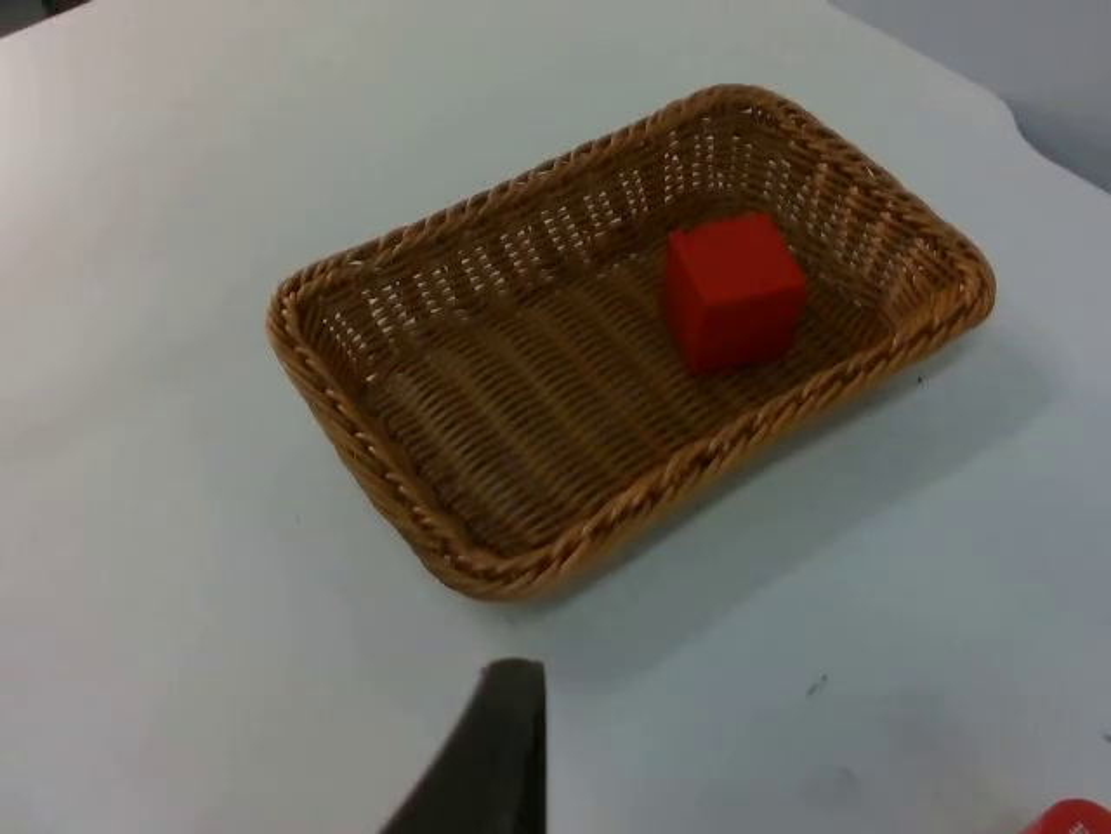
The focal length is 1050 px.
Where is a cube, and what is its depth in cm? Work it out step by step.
Position in the image: (736, 292)
Edges: (719, 221), (751, 364)
Apparent size = sqrt((751 - 719)^2 + (364 - 221)^2) = 147 px
Actual size: about 6.8 cm
Distance from the camera = focal length * actual size / apparent size = 1050 * 6.8 / 147 = 48.6 cm
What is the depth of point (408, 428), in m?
0.487
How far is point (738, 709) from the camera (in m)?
0.423
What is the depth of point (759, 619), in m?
0.447
